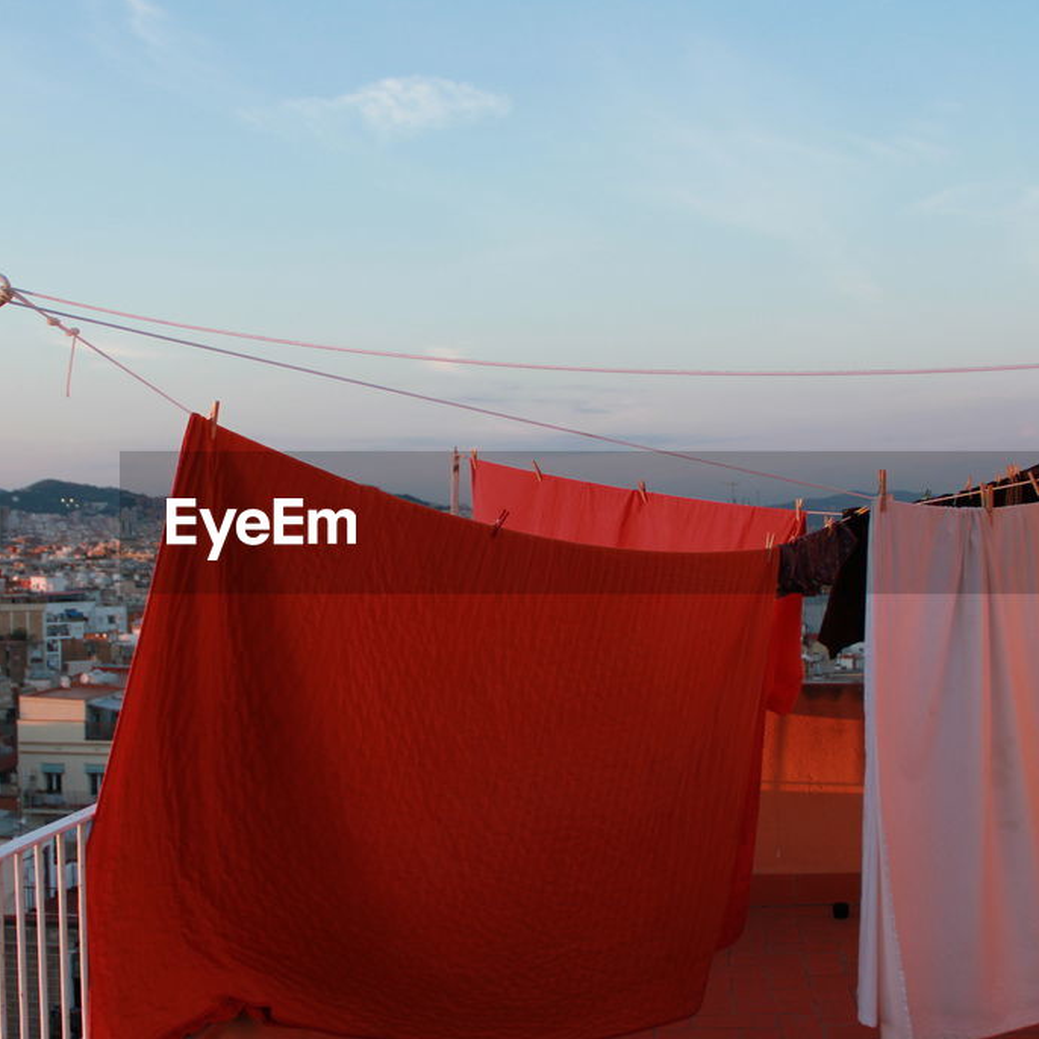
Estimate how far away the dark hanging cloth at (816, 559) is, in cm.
304.5
